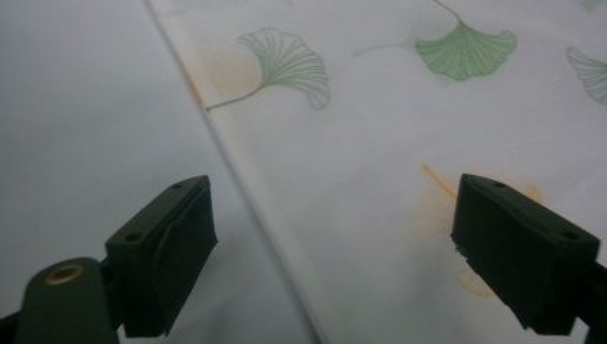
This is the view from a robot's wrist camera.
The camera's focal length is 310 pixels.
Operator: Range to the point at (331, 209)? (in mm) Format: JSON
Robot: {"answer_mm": 124}
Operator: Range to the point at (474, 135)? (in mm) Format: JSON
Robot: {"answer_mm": 145}
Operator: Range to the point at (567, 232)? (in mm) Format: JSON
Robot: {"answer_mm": 66}
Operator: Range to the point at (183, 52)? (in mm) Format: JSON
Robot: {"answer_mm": 149}
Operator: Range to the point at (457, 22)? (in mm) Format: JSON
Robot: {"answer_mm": 176}
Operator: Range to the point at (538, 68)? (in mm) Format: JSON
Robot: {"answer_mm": 167}
